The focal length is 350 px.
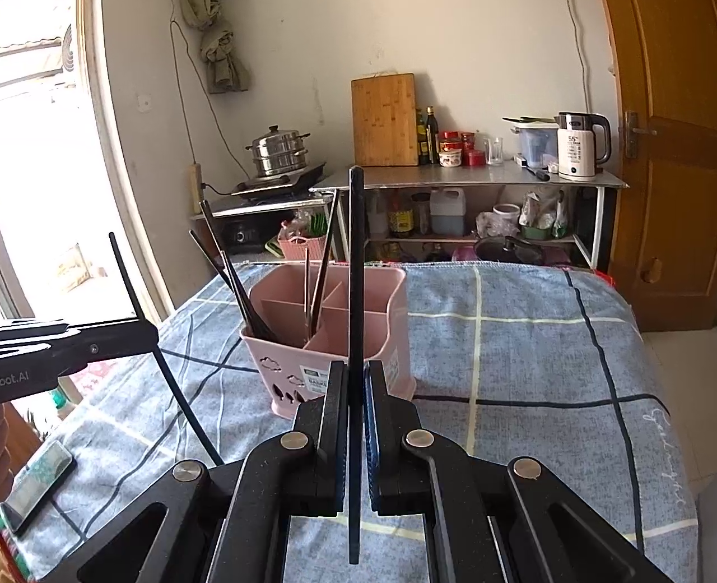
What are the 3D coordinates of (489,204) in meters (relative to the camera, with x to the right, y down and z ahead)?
(0.629, -0.414, 1.530)

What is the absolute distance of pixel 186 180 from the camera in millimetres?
1425

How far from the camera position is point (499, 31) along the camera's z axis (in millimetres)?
1120

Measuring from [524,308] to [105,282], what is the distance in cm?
375.8

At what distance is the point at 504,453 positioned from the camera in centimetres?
27.1

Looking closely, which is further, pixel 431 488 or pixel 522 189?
pixel 522 189

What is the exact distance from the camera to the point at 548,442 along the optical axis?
26.6 centimetres

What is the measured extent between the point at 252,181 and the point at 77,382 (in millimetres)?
1571

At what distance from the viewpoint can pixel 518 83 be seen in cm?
121.9

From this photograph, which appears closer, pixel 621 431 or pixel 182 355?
pixel 621 431

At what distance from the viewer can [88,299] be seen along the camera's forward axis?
8.560 feet

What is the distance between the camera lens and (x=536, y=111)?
4.120 ft

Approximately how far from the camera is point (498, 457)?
26.8 cm

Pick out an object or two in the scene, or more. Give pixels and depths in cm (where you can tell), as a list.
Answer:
- blue checked tablecloth (522, 347): 38.6 cm
- phone (41, 487)

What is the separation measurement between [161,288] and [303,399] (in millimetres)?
1387

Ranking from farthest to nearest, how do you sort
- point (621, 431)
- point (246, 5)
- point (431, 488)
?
point (246, 5), point (621, 431), point (431, 488)

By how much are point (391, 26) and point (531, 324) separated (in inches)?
59.80

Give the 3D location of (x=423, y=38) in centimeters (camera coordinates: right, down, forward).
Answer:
(30.2, -115.2, 124.5)
